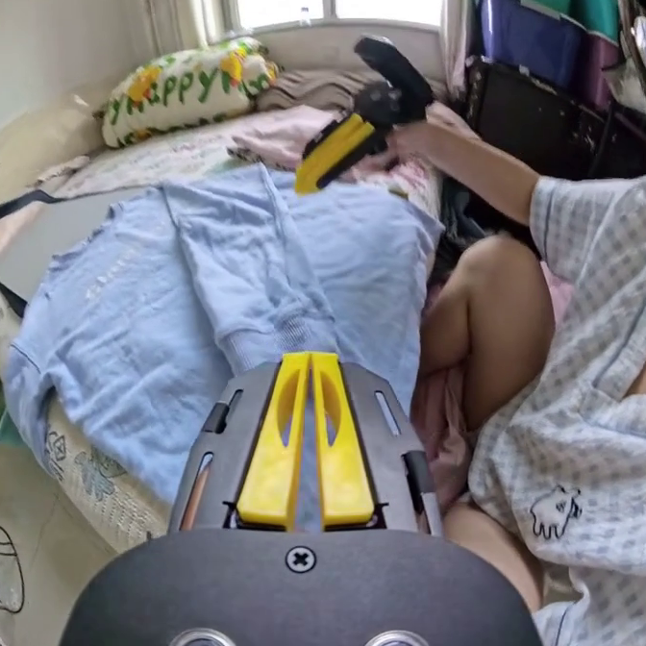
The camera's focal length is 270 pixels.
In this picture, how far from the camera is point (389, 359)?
About 0.270 m from the camera.
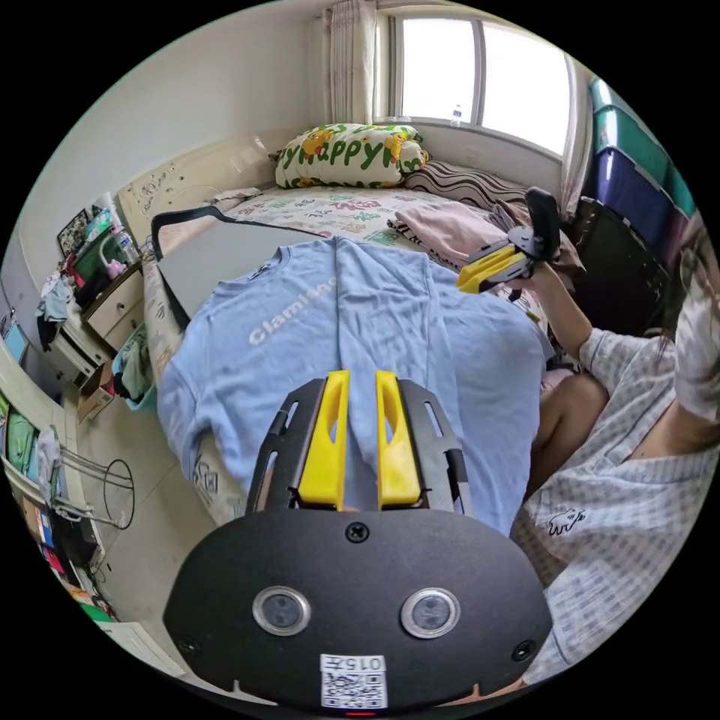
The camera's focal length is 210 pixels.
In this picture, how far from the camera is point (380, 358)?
About 0.314 m from the camera.
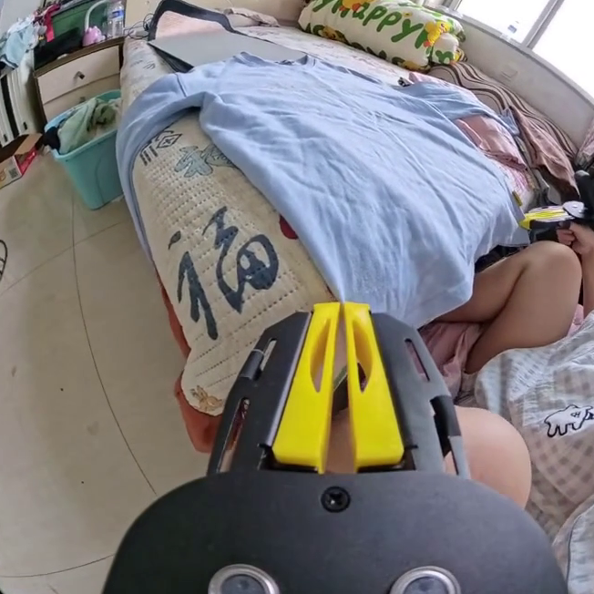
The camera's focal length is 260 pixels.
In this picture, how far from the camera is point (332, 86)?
About 0.441 m from the camera.
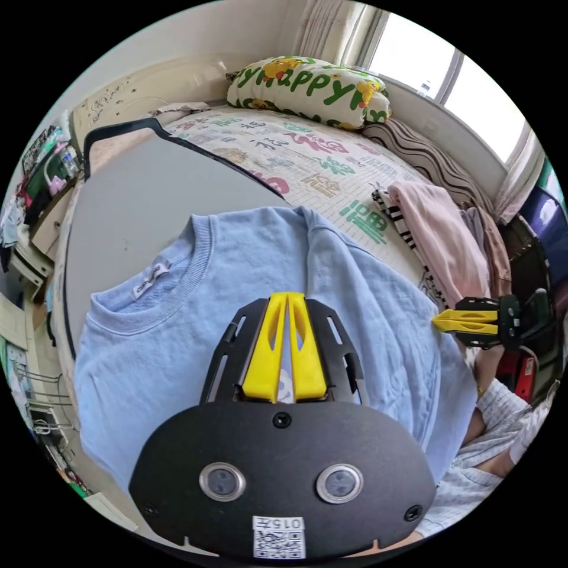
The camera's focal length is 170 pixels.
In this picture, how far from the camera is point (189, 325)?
About 0.161 m from the camera.
